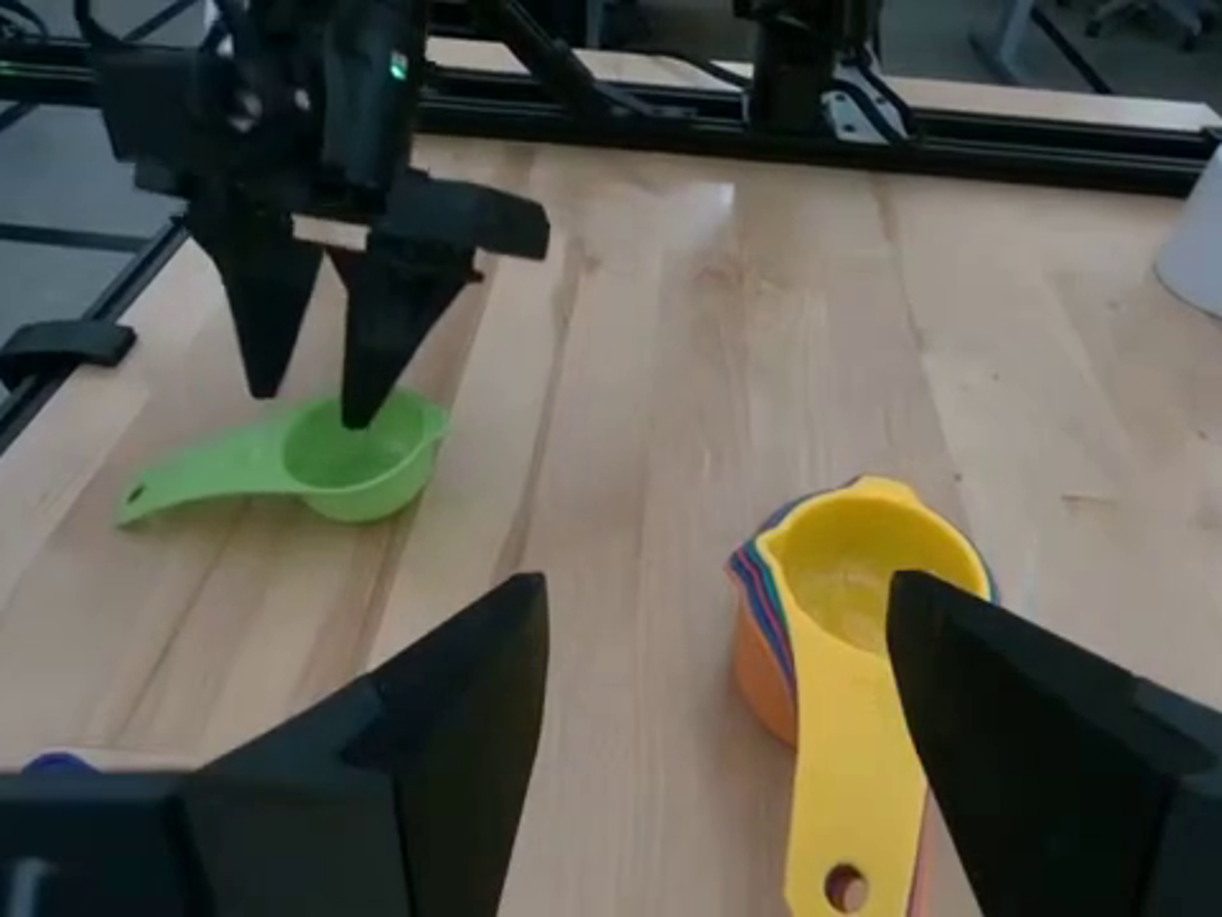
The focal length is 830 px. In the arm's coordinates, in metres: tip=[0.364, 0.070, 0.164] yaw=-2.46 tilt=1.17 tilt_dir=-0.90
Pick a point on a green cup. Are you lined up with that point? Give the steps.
Green cup: pixel (357, 472)
Going straight down, the gripper lands: below the image
Gap right in the image ~ -0.124 m
Gap up in the image ~ 0.176 m
Image right, in the arm's axes = (cos(yaw), sin(yaw)) = (cos(-2.46), sin(-2.46)) = (-0.777, -0.630)
Image up, in the arm's axes = (-sin(yaw), cos(yaw)) = (0.630, -0.777)
Move = gap right * image right + gap up * image up = -0.124 * (-0.777, -0.630) + 0.176 * (0.630, -0.777) = (0.207, -0.059) m
New position = tip + move = (0.364, 0.070) + (0.207, -0.059) = (0.571, 0.011) m
Distance to move = sqrt(0.207**2 + (-0.059)**2) = 0.215 m
Lined up (within 0.02 m)? 0.215 >= 0.02, so no
